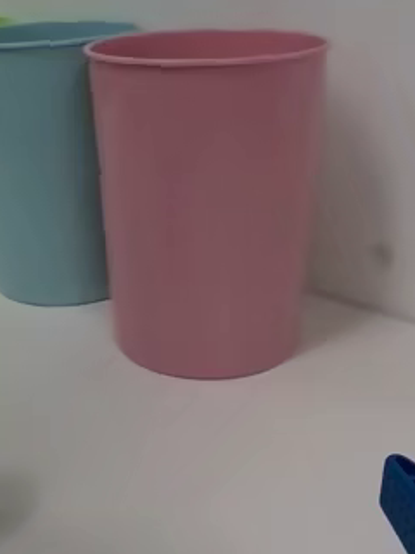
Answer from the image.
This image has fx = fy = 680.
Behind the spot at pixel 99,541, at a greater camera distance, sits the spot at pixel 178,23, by 23.6 cm.
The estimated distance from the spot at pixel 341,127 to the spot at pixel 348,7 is 8.7 cm.
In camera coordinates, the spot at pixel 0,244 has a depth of 57.8 cm.
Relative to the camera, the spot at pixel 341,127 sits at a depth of 54.8 cm.
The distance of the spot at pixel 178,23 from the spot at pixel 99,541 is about 43.1 cm.
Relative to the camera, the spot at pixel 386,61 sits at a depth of 51.1 cm.
